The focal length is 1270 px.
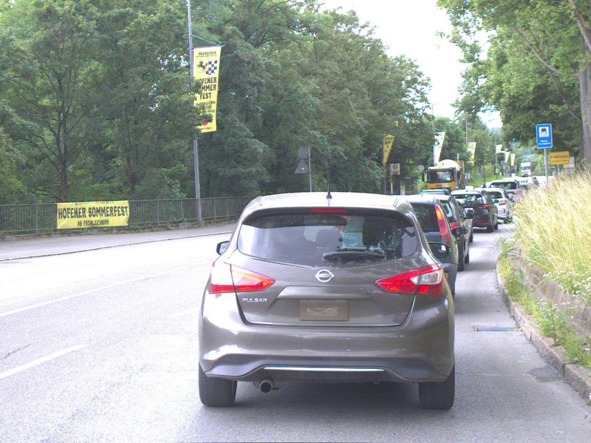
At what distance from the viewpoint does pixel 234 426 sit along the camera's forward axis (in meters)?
8.32

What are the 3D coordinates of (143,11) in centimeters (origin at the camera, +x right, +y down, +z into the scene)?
(-595, -814, 4939)

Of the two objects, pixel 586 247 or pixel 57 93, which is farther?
pixel 57 93

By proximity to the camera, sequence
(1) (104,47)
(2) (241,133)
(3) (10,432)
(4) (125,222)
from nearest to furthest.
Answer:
(3) (10,432)
(4) (125,222)
(1) (104,47)
(2) (241,133)

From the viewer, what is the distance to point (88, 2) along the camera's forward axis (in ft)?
163

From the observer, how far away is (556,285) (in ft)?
52.3

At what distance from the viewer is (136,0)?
50576mm

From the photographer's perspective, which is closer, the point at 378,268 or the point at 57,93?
the point at 378,268

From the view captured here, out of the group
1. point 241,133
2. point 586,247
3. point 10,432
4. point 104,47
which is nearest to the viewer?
point 10,432

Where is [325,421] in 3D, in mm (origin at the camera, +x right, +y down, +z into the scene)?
(200, 1333, 8503)

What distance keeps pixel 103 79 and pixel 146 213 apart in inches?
262

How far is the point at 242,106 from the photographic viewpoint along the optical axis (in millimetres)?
59062

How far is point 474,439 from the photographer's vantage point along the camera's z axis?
26.5 ft

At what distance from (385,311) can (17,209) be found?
3449cm

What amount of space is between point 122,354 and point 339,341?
13.8ft

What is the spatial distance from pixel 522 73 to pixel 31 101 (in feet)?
78.9

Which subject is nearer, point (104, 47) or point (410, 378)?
point (410, 378)

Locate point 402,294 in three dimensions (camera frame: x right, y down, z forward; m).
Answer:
(0.69, 0.47, 8.20)

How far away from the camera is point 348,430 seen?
825 centimetres

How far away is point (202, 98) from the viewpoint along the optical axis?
1914 inches

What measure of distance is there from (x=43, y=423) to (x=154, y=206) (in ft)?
136

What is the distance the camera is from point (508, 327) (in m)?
14.6

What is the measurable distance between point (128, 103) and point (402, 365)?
43105 millimetres
